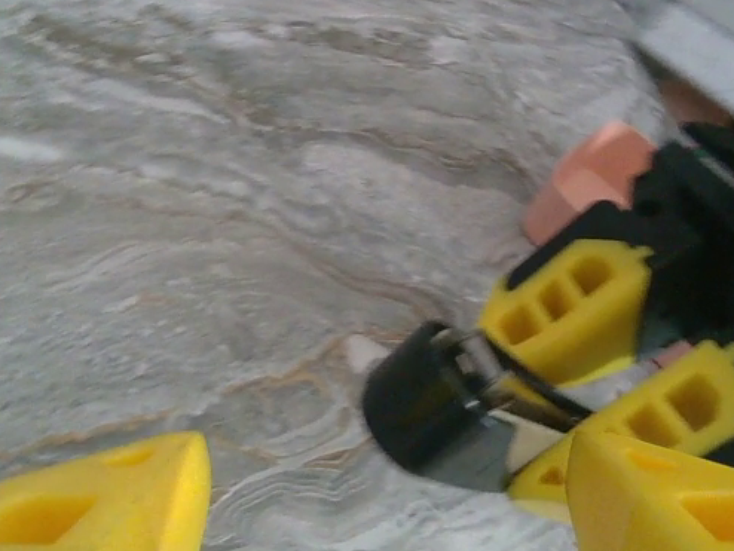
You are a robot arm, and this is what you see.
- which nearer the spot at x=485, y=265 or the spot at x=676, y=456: The spot at x=676, y=456
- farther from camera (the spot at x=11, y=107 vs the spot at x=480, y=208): The spot at x=480, y=208
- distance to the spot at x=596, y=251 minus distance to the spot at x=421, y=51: -28.6 cm
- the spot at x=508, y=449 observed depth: 13.2 cm
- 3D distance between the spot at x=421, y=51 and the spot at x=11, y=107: 28.4 cm
